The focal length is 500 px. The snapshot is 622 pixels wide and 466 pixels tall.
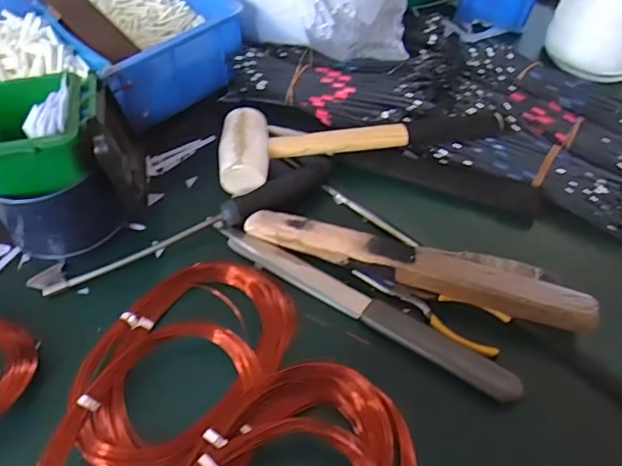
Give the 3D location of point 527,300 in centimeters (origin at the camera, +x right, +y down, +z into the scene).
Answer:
(15.6, 4.8, 36.1)

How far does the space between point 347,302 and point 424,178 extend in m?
0.166

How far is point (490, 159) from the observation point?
461 millimetres

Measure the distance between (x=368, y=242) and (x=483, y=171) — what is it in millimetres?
144

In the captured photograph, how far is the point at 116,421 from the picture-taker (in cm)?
34.2

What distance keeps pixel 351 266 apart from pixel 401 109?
0.178m

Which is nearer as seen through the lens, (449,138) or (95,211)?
(95,211)

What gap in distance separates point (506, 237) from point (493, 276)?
97 mm

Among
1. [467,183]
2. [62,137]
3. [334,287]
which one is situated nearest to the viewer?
[62,137]

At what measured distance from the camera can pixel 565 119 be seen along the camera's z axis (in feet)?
1.593

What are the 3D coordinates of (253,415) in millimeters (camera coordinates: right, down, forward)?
(-38, 119, 333)

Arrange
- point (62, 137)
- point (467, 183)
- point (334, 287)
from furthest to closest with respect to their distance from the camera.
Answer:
point (467, 183) > point (334, 287) > point (62, 137)

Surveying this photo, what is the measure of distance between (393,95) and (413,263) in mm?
186

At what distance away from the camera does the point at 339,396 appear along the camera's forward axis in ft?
1.095

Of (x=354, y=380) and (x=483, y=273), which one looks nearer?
(x=354, y=380)

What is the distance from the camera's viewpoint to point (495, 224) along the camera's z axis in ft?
1.517

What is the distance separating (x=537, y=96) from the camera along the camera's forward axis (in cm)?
52.1

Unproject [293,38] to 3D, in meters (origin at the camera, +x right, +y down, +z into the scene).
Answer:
(-0.018, -0.204, 0.527)

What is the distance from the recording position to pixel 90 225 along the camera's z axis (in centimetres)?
42.1

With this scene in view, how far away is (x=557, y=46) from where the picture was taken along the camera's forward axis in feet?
1.964

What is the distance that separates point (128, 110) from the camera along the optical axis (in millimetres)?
495

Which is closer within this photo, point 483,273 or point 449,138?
point 483,273

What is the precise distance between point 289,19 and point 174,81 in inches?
5.21
